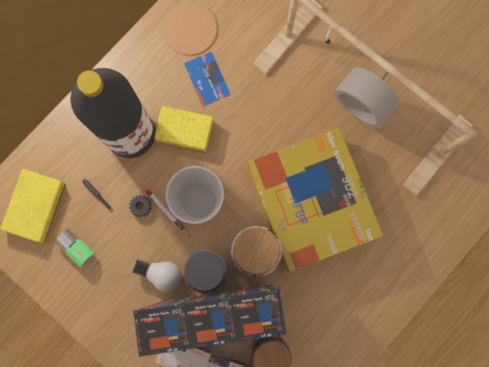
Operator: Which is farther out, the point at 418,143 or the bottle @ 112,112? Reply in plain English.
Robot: That's the point at 418,143.
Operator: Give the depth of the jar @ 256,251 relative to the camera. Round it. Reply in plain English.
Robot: It's 100 centimetres away.
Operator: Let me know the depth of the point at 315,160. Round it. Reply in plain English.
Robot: 108 centimetres, roughly.
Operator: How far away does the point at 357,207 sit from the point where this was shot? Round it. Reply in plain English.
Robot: About 107 centimetres from the camera.
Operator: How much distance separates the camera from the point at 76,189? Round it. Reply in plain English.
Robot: Looks like 114 centimetres.
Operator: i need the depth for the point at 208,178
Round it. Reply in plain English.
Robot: I'd say 108 centimetres.
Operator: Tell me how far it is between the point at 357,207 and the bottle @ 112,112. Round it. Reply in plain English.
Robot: approx 42 centimetres
